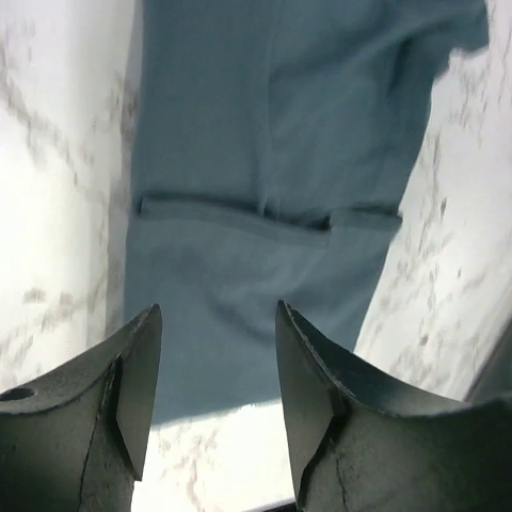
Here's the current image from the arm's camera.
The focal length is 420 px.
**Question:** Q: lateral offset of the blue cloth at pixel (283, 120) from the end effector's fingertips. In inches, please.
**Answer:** right: 1.7 inches

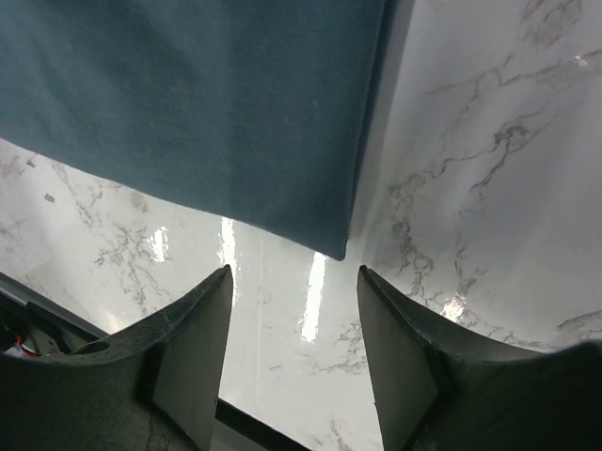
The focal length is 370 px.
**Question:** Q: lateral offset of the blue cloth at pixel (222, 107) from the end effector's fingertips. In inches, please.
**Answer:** left: 1.0 inches

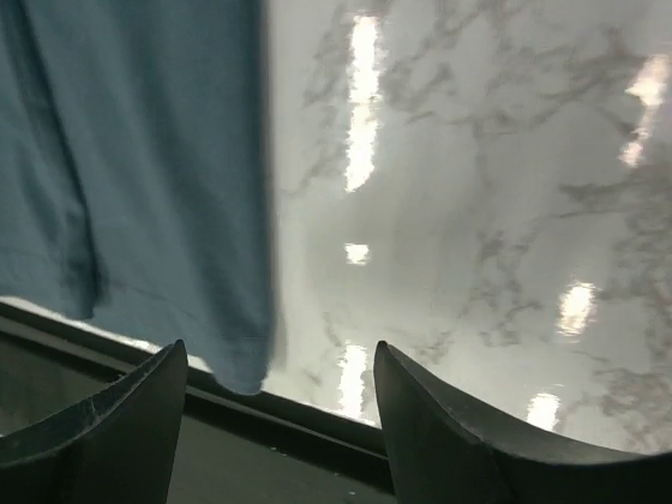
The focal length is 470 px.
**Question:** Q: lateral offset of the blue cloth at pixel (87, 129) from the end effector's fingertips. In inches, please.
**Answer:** left: 3.3 inches

